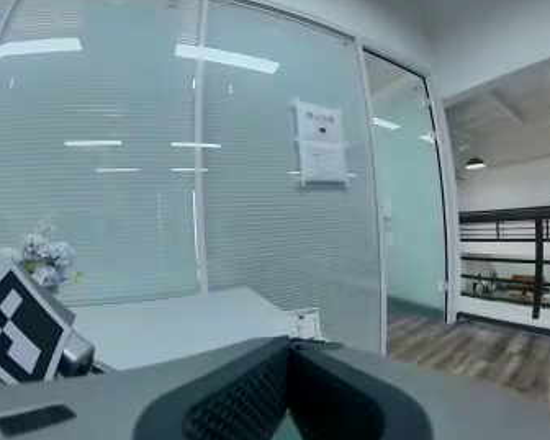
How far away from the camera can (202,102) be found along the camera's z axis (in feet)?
3.686

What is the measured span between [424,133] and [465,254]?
136.9 cm

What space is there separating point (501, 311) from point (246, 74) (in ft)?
9.222

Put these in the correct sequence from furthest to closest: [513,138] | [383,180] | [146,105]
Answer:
[513,138], [383,180], [146,105]

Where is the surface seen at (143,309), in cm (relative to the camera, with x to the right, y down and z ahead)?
(-50.2, 34.2, 85.6)

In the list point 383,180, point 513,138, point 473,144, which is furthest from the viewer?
point 473,144

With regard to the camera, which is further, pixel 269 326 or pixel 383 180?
pixel 383 180

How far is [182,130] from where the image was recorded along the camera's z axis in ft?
3.555

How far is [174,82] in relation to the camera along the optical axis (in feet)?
3.509

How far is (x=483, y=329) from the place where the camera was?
163.6 cm

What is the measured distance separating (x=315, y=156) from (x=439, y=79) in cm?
189.9

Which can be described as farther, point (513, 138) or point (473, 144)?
point (473, 144)

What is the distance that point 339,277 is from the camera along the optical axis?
1.407 metres

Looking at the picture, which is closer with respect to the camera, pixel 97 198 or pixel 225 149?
pixel 97 198

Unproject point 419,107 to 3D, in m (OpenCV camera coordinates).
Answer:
(1.330, -1.046, 1.945)

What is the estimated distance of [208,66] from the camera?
44.77 inches

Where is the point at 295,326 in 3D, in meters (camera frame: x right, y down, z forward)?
(0.034, 0.186, 0.410)

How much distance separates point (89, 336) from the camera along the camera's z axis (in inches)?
23.36

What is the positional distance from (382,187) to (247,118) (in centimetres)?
98.5

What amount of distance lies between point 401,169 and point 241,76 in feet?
4.416

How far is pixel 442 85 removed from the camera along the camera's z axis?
1.984 metres

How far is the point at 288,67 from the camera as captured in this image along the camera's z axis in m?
1.330

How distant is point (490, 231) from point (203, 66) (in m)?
3.050
